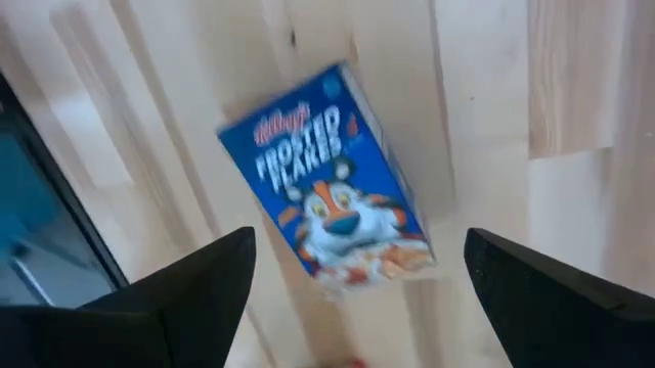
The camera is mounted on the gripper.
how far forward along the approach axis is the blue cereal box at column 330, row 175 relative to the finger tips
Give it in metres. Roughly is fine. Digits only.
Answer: 0.06
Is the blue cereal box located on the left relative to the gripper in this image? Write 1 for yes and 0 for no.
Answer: 1
